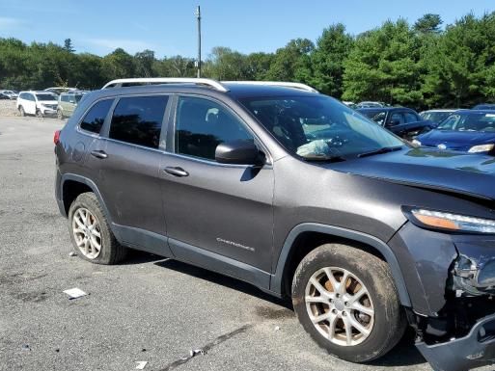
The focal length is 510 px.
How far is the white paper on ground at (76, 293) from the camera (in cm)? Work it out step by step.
Endpoints: (62, 291), (87, 293)
Actual size ≈ 22.4 cm
Apparent size = sqrt((87 - 62)^2 + (293 - 291)^2) = 25 px
Depth = focal length * actual size / apparent size = 510 * 22.4 / 25 = 457.0 cm
